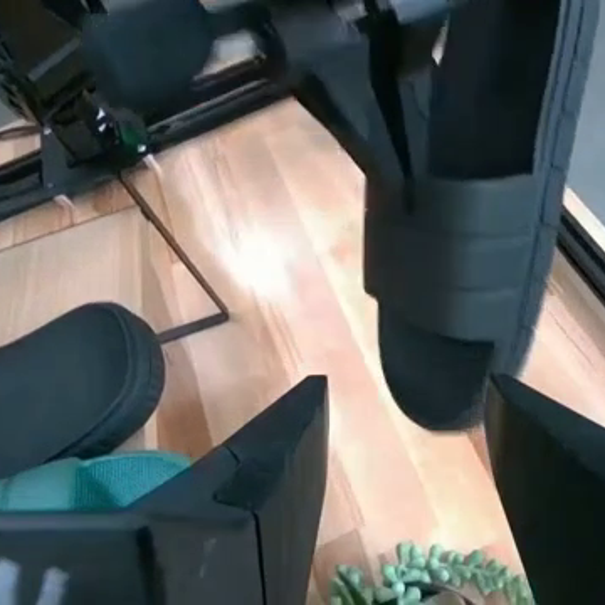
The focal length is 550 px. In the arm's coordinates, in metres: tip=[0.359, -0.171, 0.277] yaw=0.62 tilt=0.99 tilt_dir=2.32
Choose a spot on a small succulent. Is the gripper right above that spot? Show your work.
Small succulent: pixel (436, 568)
Going straight down, the gripper lands at: (467, 595)
Offset right in the image ≈ -0.017 m
Offset up in the image ≈ 0.012 m
Image right, in the arm's axes = (cos(yaw), sin(yaw)) = (cos(0.62), sin(0.62)) = (0.814, 0.581)
Image up, in the arm's axes = (-sin(yaw), cos(yaw)) = (-0.581, 0.814)
Move = offset right × image right + offset up × image up = -0.017 × (0.814, 0.581) + 0.012 × (-0.581, 0.814) = (-0.021, 0.000) m
Goal = tip + move = (0.359, -0.171) + (-0.021, 0.000) = (0.338, -0.171) m
Length of the move = √((-0.021)² + 0.000²) = 0.021 m
Lined up (within 0.02 m)? 0.021 ≥ 0.02, so no
